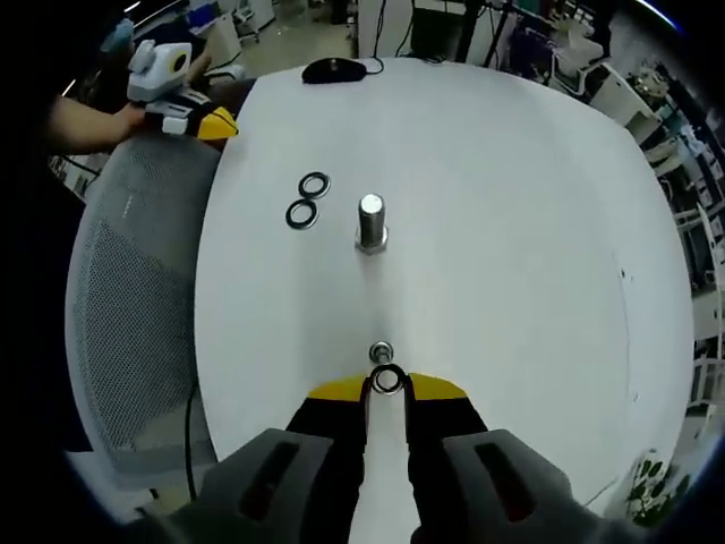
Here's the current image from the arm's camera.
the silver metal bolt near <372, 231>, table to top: 68 millimeters
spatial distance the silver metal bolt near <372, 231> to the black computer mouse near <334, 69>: 335 millimeters
